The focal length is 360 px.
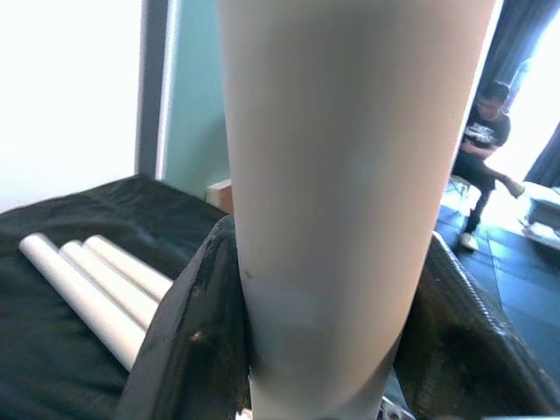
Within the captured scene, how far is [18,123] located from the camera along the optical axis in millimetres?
565

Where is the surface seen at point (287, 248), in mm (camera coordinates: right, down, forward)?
(1, 6, 55)

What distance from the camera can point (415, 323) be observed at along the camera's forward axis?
0.06 m

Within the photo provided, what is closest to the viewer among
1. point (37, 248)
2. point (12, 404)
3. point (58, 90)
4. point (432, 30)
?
point (432, 30)

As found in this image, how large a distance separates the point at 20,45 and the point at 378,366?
0.69m

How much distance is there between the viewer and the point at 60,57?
590 mm

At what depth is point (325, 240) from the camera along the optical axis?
0.05 m

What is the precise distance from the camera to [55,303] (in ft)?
1.33

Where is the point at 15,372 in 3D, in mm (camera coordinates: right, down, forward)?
(-248, 150, 322)

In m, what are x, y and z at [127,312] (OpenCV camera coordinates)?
(-0.170, 0.112, 0.380)

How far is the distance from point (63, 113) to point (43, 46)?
0.11m

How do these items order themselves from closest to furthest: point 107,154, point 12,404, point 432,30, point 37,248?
point 432,30 → point 12,404 → point 37,248 → point 107,154

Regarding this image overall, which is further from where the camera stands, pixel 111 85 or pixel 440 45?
pixel 111 85

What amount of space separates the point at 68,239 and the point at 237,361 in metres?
0.54

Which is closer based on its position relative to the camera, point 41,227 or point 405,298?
point 405,298

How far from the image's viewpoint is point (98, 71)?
0.67m

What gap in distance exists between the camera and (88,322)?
0.38 m

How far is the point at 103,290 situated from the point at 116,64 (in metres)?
0.50

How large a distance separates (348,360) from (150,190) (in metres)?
0.72

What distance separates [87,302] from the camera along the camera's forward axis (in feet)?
1.27

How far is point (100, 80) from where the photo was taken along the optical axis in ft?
2.22

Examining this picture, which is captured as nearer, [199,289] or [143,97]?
[199,289]

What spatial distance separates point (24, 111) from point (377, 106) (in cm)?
69.4
